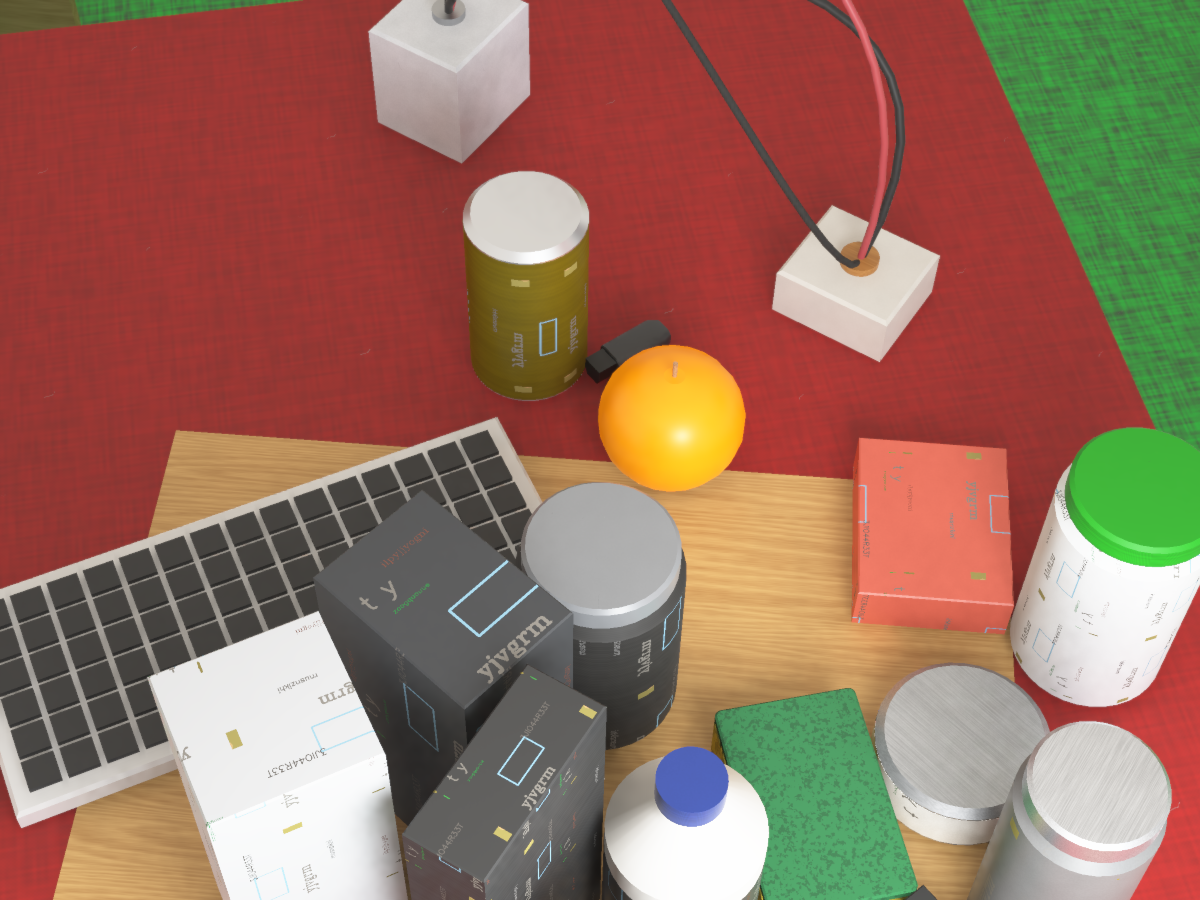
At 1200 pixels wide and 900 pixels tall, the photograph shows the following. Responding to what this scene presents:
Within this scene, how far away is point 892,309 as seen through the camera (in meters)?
1.10

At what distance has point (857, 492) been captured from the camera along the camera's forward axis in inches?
40.95

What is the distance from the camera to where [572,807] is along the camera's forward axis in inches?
31.55

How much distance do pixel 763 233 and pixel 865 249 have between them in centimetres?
9.1

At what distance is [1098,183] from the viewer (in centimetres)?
247.8

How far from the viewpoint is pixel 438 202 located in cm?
119.4

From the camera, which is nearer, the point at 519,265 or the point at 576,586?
the point at 576,586

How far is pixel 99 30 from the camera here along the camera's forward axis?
50.46 inches

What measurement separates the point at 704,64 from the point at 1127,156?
162.6 centimetres

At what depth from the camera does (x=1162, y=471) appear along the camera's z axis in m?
0.91

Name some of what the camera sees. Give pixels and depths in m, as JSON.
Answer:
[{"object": "box", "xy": [283, 769], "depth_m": 0.746}]

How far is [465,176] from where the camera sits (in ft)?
3.96

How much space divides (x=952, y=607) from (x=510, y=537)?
230mm

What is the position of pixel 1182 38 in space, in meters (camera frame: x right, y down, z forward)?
(0.782, -0.552, 2.642)

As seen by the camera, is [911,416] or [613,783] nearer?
[613,783]

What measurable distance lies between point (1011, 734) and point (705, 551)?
19.3cm

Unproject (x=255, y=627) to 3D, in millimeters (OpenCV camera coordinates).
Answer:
(-174, 89, 993)
